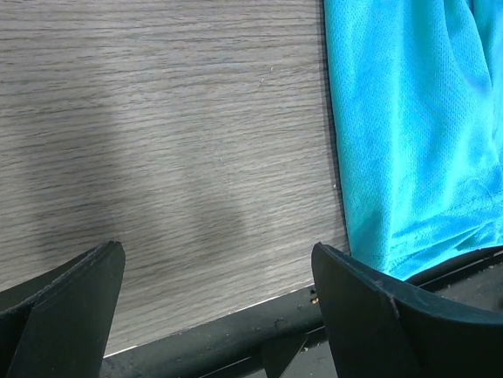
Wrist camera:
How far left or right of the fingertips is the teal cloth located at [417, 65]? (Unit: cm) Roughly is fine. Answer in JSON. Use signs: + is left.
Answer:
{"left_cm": -11}
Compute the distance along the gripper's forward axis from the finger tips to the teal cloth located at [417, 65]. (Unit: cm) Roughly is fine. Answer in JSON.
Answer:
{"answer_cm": 10}
